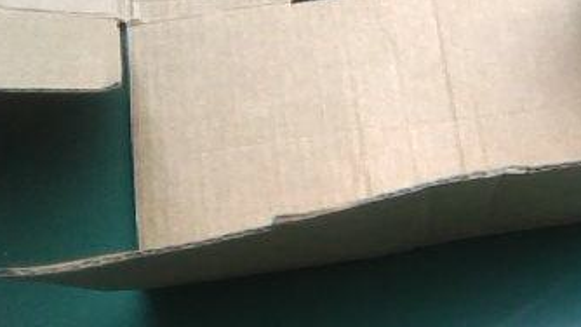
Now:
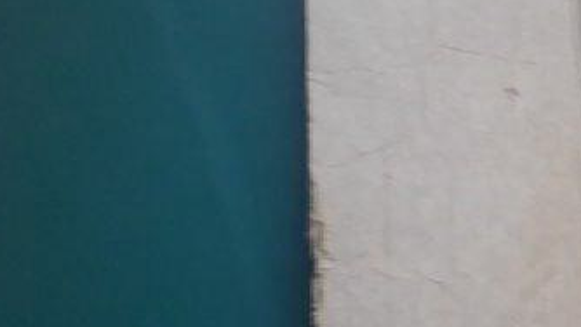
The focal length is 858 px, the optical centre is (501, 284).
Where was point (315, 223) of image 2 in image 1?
out of view
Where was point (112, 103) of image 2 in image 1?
out of view
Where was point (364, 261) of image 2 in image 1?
out of view
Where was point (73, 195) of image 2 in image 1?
out of view
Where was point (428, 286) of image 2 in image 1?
out of view
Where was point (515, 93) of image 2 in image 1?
out of view
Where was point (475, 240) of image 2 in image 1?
out of view
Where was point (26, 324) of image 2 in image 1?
out of view
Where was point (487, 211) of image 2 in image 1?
out of view
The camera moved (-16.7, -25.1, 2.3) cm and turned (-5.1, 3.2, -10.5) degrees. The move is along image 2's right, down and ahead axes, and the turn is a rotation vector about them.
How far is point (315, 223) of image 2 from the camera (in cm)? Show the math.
Same point in image 1: out of view, so can't triangulate
Depth by eye: about 29.1 cm
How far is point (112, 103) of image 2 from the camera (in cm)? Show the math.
Same point in image 1: out of view, so can't triangulate
Depth by eye: about 29.3 cm
